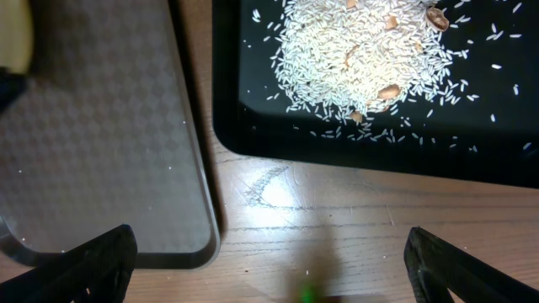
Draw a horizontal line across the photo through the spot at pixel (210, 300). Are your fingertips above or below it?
The fingertips appear above the spot at pixel (210, 300) in the photo.
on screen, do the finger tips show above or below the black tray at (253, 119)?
In the picture, the finger tips are below the black tray at (253, 119).
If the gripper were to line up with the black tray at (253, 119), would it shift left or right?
Left.
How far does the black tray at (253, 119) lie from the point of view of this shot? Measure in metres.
Somewhere near 0.247 meters.
